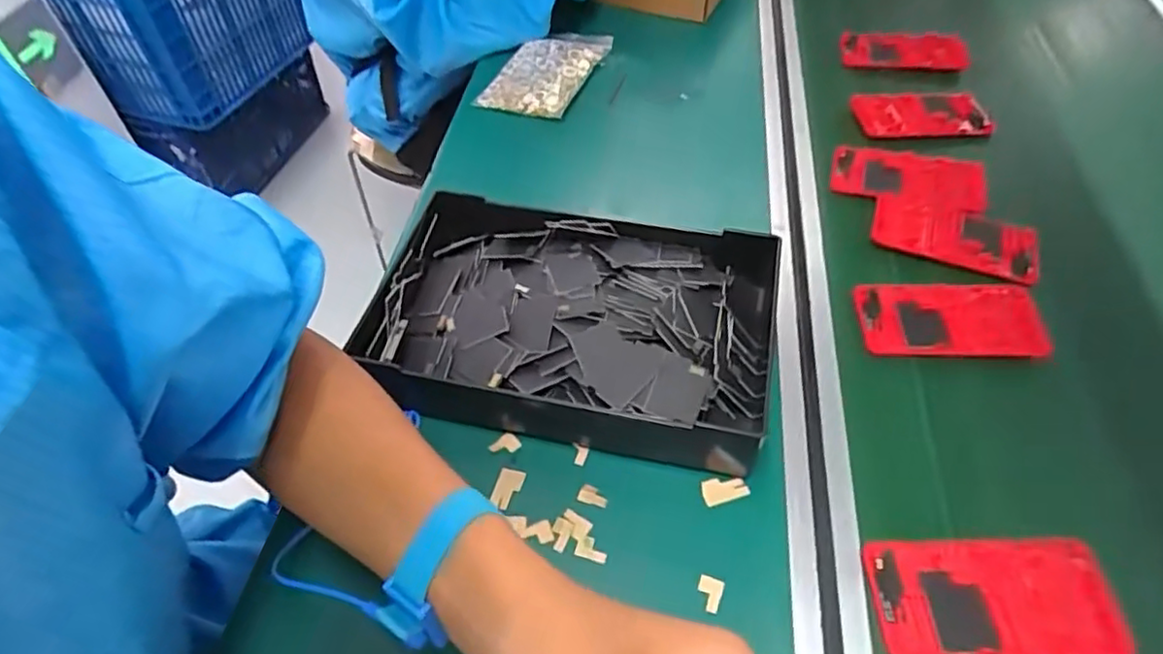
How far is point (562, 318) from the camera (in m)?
0.42
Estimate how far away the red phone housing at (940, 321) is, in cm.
47.0
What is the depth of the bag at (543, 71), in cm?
67.9
